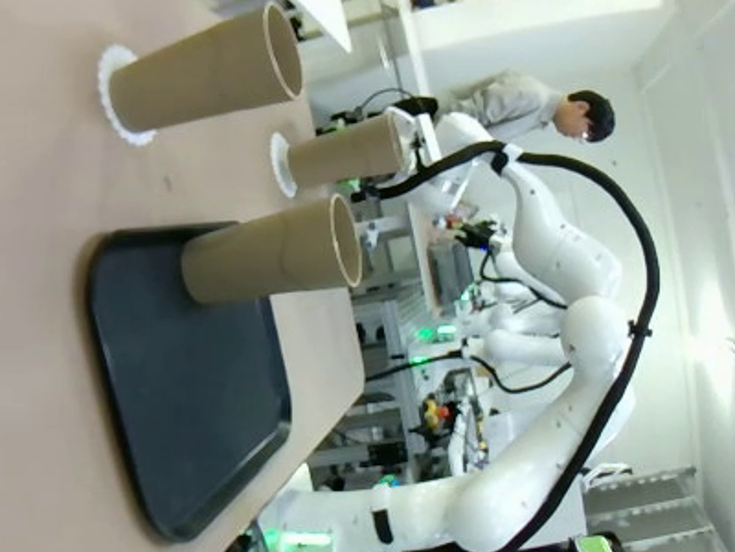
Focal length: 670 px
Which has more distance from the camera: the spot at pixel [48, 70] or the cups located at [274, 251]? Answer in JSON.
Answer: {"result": "cups located at [274, 251]"}
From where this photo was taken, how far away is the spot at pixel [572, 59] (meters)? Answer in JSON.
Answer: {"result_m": 4.484}
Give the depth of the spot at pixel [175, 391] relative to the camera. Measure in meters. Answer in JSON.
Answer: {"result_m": 0.573}
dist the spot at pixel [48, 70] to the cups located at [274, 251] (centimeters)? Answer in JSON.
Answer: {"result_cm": 25.0}
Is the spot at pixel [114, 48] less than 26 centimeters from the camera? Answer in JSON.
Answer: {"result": false}
